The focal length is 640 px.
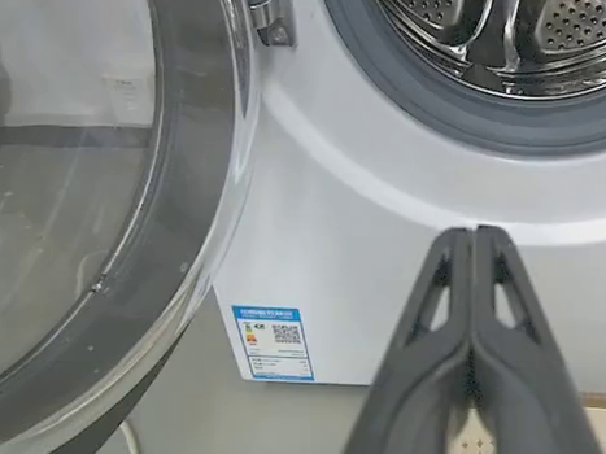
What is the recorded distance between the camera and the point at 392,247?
575 mm

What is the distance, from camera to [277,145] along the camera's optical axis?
21.50 inches

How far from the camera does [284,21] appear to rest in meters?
0.496

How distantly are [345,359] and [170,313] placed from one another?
1.169 feet

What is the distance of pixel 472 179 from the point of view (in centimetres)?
53.1

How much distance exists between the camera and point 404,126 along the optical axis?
524 mm

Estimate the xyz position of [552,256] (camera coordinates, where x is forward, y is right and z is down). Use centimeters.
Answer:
(53.3, 21.6, 2.8)

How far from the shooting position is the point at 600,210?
1.672 ft

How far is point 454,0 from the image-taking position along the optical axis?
0.806m

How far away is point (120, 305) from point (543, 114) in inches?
13.45

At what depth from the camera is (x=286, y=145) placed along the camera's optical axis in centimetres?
54.4

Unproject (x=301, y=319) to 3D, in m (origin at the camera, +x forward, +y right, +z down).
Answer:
(0.661, 0.000, 0.093)

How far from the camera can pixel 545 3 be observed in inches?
30.39

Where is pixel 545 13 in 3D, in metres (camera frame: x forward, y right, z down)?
(0.778, 0.309, -0.282)

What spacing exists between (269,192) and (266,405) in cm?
28.5

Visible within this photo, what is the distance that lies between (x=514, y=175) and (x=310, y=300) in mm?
238

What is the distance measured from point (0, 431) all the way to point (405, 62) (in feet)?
1.153
